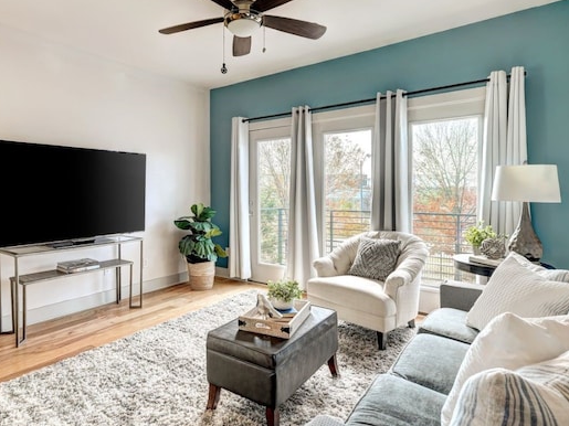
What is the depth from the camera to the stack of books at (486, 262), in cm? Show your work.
Edge pixels: (469, 258), (501, 262)
Real size parallel to the image plane: about 24.7 cm
Size in pixels = sqrt((501 - 469)^2 + (262 - 258)^2) = 32 px
Focal length: about 360 px
Depth = focal length * real size / size in pixels = 360 * 24.7 / 32 = 277.9 cm
